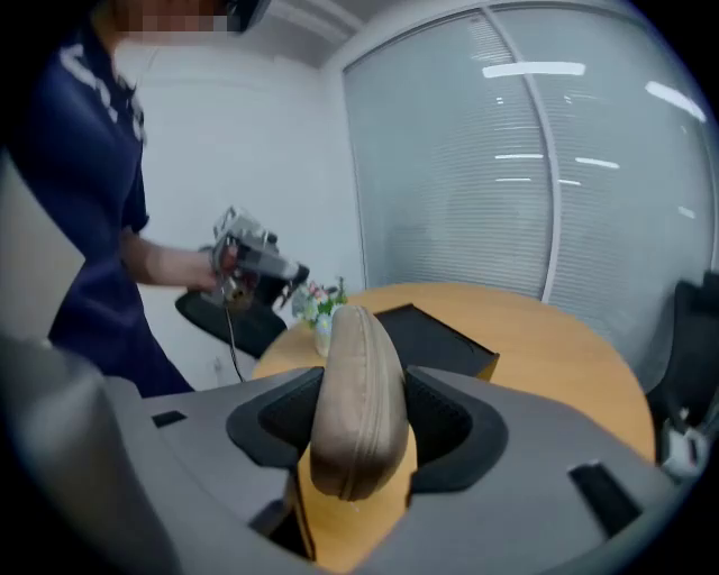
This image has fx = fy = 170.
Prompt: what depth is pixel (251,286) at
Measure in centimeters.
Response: about 24.9 centimeters

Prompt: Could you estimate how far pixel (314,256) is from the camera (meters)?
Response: about 1.174 meters

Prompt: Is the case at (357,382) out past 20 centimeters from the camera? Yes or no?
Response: no

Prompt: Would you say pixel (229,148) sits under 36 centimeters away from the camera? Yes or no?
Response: no

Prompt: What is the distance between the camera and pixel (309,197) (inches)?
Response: about 42.1 inches

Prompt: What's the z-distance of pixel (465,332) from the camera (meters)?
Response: about 0.418 meters

